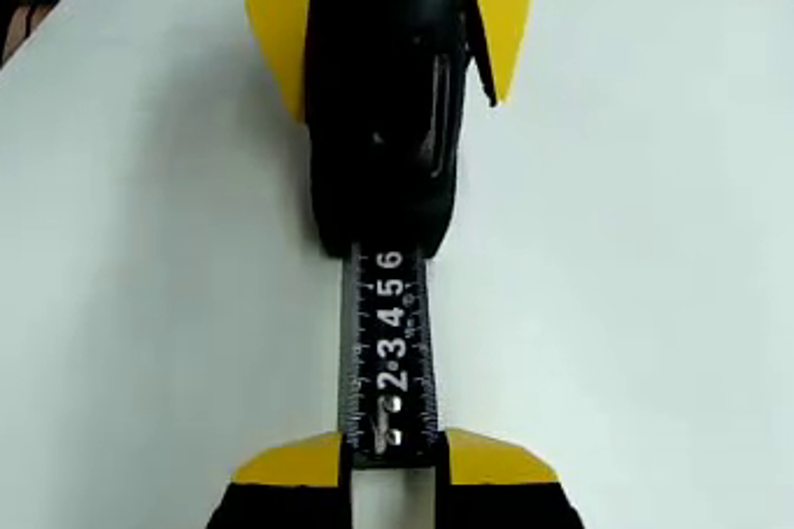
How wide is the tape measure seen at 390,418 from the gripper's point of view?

approx. 0.024 m

